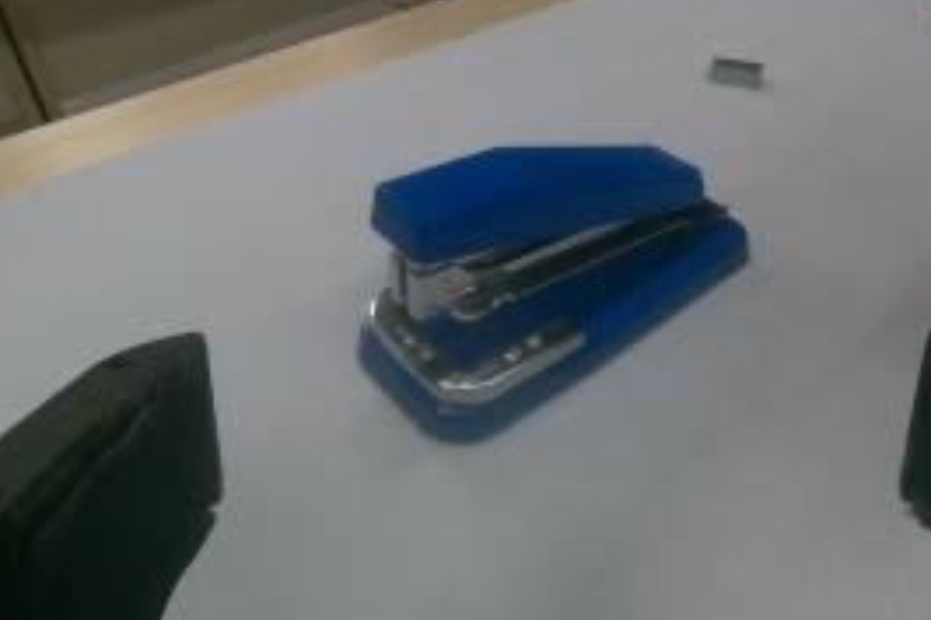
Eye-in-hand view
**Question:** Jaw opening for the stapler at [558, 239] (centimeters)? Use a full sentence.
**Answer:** The stapler at [558, 239] measures 7.2 cm across.

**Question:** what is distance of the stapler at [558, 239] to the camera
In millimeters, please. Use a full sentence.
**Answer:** Measured from the camera, the stapler at [558, 239] is 220 mm away.

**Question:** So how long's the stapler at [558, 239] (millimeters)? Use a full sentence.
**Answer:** End to end, the stapler at [558, 239] spans about 115 mm.

